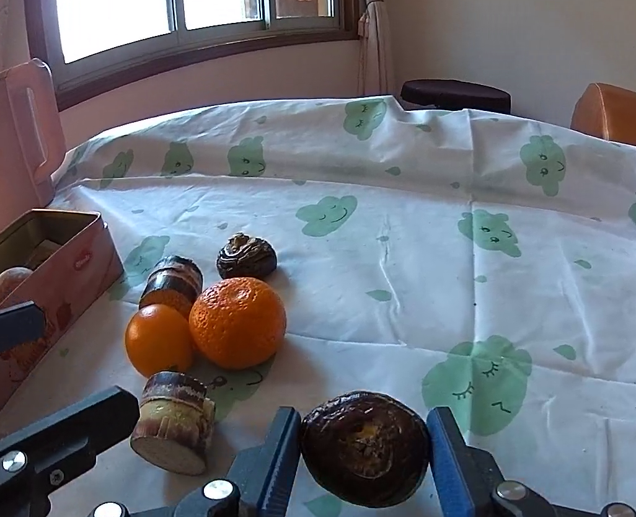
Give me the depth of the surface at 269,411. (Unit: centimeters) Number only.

15.5

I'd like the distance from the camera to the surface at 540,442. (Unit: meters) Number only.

0.124

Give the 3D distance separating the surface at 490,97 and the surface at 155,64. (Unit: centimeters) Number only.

152.0

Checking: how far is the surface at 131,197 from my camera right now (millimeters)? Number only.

375

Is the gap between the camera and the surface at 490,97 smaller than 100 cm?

No

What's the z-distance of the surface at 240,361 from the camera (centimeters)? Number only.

16.4

